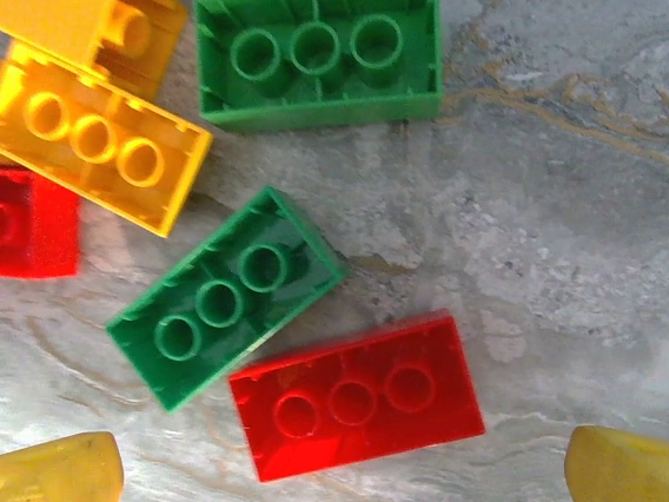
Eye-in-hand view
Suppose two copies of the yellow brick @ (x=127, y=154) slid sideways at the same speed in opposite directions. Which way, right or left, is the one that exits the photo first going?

Left

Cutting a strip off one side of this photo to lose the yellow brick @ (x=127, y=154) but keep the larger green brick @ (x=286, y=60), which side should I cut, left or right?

Left

